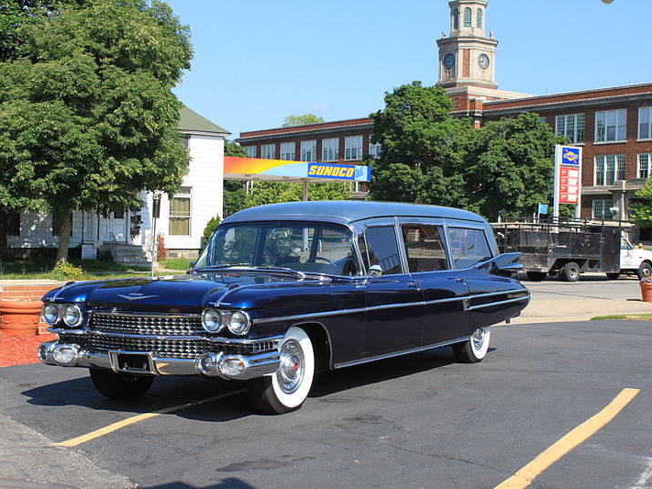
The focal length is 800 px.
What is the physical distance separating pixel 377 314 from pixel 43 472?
137 inches

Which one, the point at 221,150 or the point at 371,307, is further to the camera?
the point at 221,150

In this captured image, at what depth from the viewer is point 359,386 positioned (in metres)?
8.22

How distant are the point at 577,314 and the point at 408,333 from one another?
35.6ft

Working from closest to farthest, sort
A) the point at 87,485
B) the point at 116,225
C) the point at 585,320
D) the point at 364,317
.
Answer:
1. the point at 87,485
2. the point at 364,317
3. the point at 585,320
4. the point at 116,225

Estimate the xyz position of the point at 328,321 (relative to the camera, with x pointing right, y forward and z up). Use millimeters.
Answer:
(25, 7047, -682)

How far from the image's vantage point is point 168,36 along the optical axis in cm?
2743

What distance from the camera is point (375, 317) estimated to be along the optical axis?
7.62 meters

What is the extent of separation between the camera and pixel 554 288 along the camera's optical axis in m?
27.5

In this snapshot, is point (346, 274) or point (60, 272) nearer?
point (346, 274)

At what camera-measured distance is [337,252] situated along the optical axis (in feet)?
25.5

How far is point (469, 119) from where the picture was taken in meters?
66.8

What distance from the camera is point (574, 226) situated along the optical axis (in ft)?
104

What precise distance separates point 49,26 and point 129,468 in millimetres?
22200

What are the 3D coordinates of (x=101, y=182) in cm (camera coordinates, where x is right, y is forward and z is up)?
(-659, 2343, 183)

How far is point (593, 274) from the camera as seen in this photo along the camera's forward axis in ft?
131

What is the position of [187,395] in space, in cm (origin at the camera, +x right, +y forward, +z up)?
(-134, 770, -146)

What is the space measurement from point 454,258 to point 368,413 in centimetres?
295

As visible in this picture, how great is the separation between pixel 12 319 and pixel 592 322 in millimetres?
10621

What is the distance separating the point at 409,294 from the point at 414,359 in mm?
2225

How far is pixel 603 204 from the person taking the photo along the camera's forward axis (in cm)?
7214

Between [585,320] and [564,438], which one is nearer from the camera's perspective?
[564,438]

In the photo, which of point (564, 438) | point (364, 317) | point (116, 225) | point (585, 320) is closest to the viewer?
point (564, 438)
